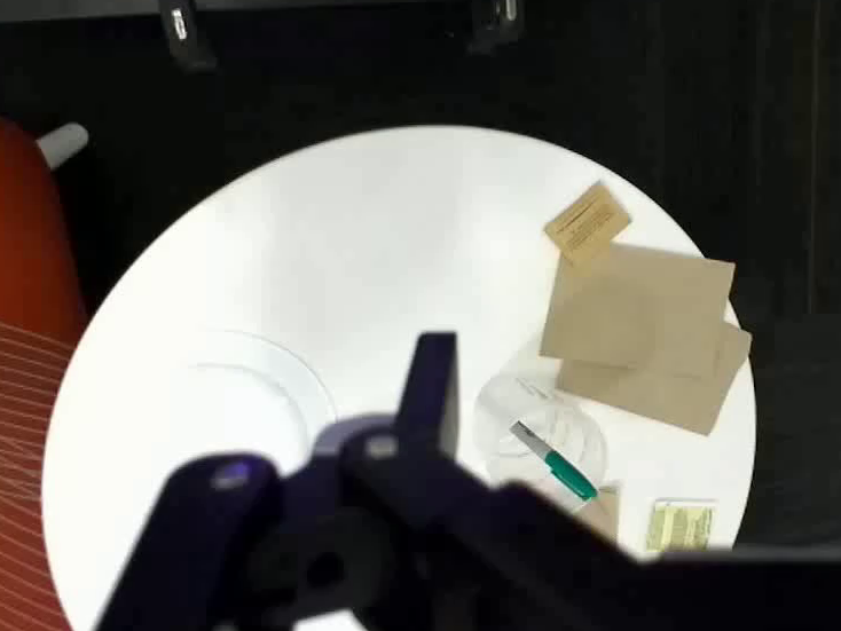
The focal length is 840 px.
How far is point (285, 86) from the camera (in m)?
1.292
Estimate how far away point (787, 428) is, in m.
1.761
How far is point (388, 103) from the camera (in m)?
1.348
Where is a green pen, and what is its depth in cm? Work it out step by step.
Position in the image: (560, 466)
Opposite edges: (512, 425), (593, 496)
Size in the image = √((593 - 512)² + (496 - 425)²) = 108 px
True size ≈ 9.1 cm
Distance = focal length × true size / size in the image = 840 × 9.1 / 108 = 70.8 cm
